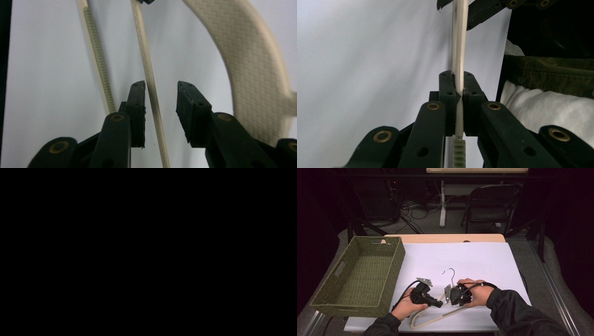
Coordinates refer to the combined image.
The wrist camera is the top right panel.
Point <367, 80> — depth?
12.9 centimetres
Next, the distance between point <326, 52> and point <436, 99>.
10.0 centimetres
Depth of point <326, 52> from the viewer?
12.0 centimetres
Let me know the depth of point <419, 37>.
17.2 centimetres
